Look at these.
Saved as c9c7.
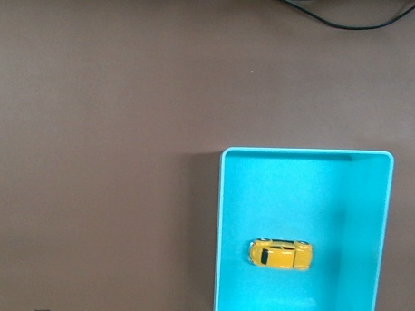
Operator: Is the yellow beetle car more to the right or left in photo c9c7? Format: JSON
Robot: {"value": "right"}
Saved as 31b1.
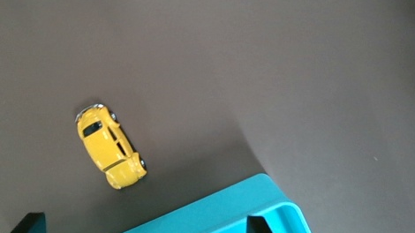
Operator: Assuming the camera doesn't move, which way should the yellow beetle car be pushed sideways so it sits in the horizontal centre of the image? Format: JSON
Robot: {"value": "right"}
